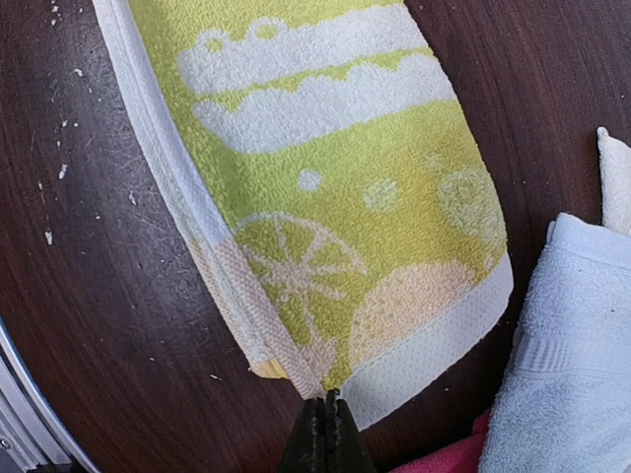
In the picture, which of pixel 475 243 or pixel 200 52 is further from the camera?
pixel 475 243

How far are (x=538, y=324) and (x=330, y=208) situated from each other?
116mm

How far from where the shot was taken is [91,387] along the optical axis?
13.8cm

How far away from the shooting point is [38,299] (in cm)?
12.8

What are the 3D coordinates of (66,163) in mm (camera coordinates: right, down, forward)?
(-117, -33, 121)

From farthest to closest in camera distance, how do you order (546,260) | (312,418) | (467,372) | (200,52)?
(467,372), (546,260), (200,52), (312,418)

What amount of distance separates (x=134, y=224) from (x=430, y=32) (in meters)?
0.157

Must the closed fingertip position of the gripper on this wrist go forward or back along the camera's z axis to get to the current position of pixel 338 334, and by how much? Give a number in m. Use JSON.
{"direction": "forward", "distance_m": 0.027}

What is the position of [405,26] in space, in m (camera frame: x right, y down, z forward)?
(0.037, -0.091, 0.123)

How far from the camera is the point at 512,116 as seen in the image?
13.7cm

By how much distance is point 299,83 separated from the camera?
0.118 metres

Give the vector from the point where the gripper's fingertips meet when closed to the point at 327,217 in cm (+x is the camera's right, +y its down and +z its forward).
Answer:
(0.1, -6.1, 3.1)

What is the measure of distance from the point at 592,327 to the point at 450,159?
0.392 ft

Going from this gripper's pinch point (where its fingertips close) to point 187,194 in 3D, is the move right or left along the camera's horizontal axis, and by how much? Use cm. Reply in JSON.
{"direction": "left", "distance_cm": 4.7}

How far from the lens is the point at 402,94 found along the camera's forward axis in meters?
0.126

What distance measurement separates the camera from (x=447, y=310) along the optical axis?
135 mm

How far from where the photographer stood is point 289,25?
0.115 metres

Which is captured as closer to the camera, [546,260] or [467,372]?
[546,260]

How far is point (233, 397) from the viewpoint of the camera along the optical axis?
145mm

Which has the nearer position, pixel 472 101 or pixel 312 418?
pixel 312 418

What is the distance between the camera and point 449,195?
0.436 ft

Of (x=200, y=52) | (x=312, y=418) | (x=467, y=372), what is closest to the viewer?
(x=312, y=418)

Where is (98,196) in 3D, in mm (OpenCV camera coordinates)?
(-98, -17, 125)

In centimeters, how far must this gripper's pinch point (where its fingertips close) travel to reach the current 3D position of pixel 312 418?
1.6

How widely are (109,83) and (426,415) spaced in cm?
22.8

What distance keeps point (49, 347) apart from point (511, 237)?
24.8cm

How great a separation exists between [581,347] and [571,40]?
0.567 feet
